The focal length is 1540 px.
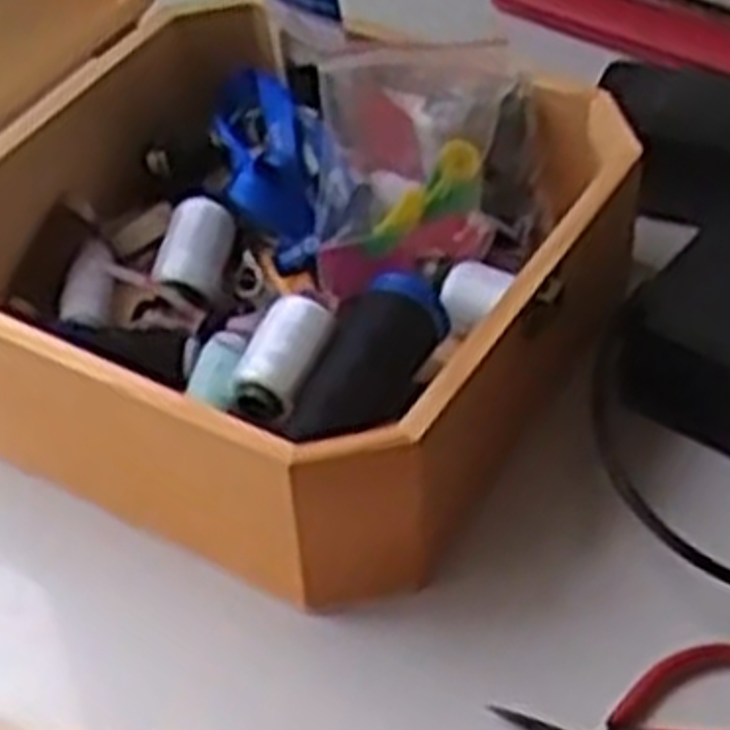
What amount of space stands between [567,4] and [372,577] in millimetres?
411

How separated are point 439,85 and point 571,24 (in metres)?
0.217

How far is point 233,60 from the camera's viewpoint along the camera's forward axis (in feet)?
2.357

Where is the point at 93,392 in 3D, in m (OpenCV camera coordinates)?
(-0.097, 0.010, 0.546)

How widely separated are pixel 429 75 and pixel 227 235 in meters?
0.116

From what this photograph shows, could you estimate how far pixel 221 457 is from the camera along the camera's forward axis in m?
0.528

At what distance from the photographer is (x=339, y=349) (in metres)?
0.630

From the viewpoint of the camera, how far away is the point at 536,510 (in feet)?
1.965

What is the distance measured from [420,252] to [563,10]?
0.830 feet

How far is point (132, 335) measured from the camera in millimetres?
653

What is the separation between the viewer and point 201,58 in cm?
71.3

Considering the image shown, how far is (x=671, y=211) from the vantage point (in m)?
0.729

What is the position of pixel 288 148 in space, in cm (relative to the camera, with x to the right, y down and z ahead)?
(-3.4, -9.6, 68.2)

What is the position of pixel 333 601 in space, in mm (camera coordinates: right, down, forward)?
(-12, 86, 559)

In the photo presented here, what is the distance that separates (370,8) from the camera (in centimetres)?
119.5

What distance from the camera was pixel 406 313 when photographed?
2.107ft

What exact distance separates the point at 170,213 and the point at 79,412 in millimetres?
168

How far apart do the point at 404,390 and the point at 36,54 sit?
0.243m

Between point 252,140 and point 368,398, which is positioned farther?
point 252,140
